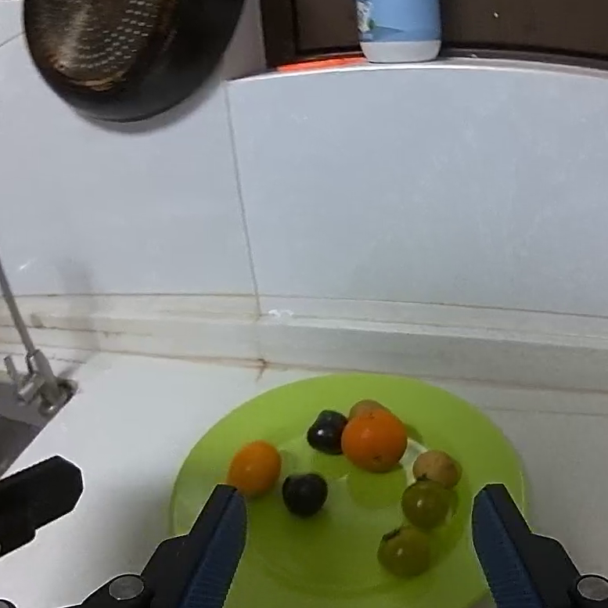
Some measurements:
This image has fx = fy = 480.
- Could you tell me the width of the larger orange near (375, 438)?
- 4.0 cm
- As seen in the photo, which lies farther from the camera: the green plate near (311, 583) or the smaller orange near (254, 469)?
- the smaller orange
- How far is the larger orange near (375, 438) from where the picture was taken?
- 29.4 cm
